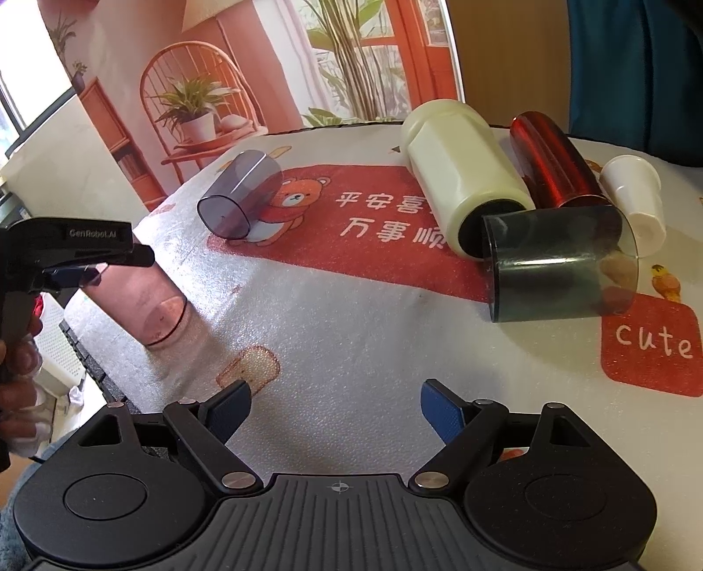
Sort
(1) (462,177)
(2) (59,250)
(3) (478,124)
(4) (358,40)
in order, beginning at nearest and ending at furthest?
(2) (59,250), (1) (462,177), (3) (478,124), (4) (358,40)

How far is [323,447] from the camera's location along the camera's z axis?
0.176 m

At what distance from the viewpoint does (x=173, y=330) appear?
10.69 inches

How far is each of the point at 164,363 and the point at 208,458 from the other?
228 millimetres

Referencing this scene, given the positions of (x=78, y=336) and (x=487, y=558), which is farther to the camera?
(x=78, y=336)

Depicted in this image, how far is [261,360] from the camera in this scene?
0.229 m

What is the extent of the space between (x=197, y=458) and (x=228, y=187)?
306 millimetres

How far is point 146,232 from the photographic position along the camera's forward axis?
462 millimetres

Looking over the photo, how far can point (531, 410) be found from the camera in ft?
0.495

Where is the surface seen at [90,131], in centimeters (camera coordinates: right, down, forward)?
(-120.7, -86.3, 109.4)

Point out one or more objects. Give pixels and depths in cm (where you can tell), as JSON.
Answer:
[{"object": "cream tumbler", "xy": [466, 176], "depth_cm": 18.9}, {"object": "red metallic tumbler", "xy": [556, 160], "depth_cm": 20.5}, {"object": "white cup", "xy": [637, 198]}, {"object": "dark grey clear cup", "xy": [558, 264]}]

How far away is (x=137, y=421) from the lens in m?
0.078

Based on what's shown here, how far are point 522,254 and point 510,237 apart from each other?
1.2 centimetres

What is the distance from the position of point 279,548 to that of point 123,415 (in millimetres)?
63

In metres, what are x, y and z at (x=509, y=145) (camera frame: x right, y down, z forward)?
(0.210, -0.197, 0.325)

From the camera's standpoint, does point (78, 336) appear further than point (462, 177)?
Yes

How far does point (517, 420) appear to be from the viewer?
0.083 m

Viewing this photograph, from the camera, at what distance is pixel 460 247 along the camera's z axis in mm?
214
